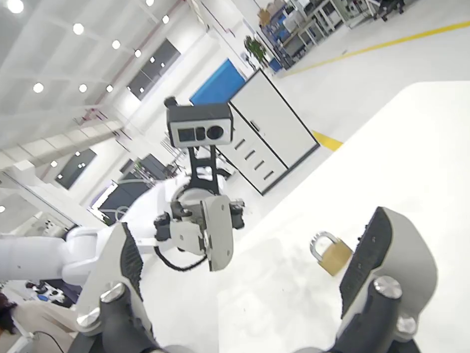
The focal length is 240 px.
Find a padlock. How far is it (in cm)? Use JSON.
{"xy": [330, 255], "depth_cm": 31.4}
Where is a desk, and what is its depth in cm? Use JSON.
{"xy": [462, 155], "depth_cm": 28.2}
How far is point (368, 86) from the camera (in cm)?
243.1
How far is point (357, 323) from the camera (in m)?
0.068
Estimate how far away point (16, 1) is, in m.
2.476
